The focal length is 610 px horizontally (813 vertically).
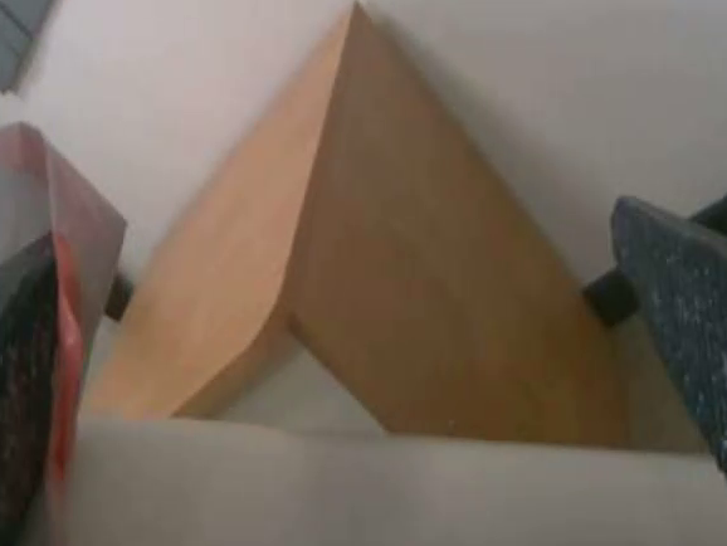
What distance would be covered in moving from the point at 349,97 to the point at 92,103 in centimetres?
36.5

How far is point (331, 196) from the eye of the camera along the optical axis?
1.425 feet

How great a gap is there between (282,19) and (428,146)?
0.182 m

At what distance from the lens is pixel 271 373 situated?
1.262 ft

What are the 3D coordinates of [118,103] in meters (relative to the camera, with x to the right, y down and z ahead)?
(-0.289, -0.149, 0.687)

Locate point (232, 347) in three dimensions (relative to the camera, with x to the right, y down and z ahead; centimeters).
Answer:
(-8.4, 3.5, 38.6)

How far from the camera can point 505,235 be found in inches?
24.91

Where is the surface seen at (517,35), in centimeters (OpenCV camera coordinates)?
(14.7, -17.2, 59.4)

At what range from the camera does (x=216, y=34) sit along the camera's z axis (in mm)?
627

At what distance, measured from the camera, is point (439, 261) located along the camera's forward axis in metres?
0.512

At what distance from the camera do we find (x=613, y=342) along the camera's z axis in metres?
0.740

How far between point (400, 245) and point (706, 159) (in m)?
0.361

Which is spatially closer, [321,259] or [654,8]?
[321,259]

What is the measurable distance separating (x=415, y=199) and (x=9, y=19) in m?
0.495

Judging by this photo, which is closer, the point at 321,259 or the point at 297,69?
the point at 321,259

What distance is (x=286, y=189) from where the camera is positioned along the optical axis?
1.501 ft

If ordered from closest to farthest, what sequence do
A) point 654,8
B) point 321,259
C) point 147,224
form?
point 321,259
point 654,8
point 147,224

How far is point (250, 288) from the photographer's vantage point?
40.8 centimetres

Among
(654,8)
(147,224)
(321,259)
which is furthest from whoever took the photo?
(147,224)

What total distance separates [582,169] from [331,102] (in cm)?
31.3

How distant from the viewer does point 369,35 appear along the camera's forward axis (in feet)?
1.883

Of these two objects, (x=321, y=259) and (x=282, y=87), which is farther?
(x=282, y=87)

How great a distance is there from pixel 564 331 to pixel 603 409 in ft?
0.225
